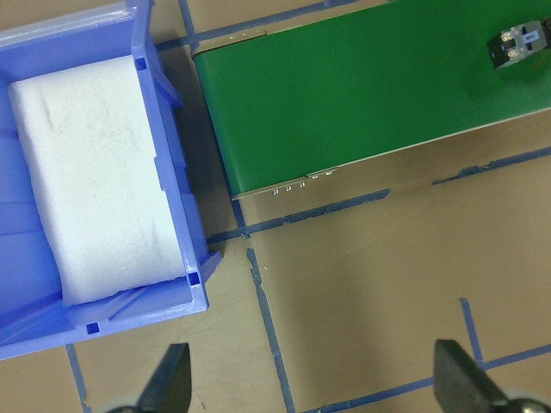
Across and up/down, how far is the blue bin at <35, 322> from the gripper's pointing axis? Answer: It's 25.7 centimeters left and 8.3 centimeters down.
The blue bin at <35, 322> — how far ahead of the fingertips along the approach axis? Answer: Still 23.4 centimeters.
